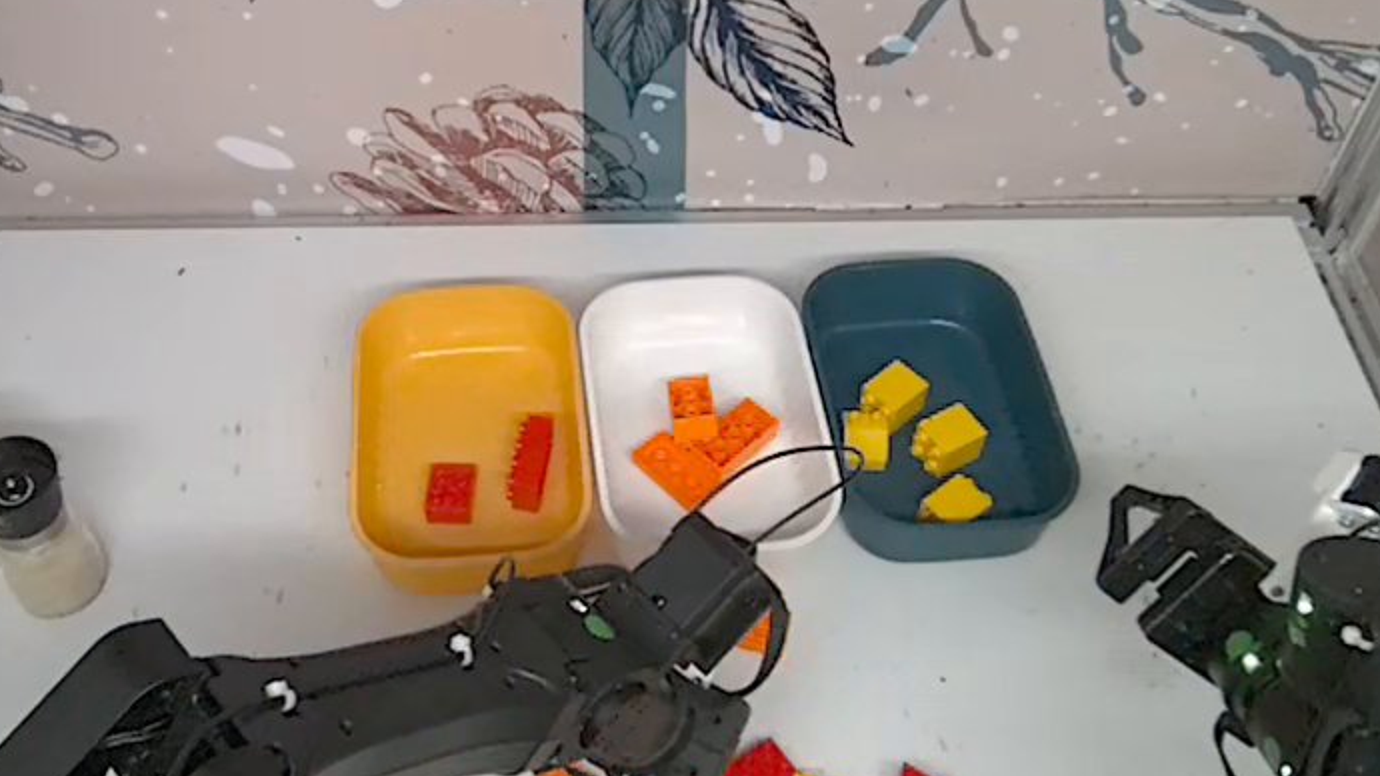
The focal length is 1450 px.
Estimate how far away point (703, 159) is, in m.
1.23
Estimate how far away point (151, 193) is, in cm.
124.8
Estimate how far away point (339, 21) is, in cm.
113.4
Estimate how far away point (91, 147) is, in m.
1.23
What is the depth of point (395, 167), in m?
1.24
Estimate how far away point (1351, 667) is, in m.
0.61
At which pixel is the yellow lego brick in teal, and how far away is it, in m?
(897, 395), 1.075 m
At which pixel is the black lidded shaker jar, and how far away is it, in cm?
(15, 483), 93.0 cm
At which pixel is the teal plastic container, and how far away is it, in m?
(953, 435), 1.056 m
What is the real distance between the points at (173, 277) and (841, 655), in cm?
61.8
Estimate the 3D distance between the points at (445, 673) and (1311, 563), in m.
0.38
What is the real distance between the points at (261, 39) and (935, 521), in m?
0.63
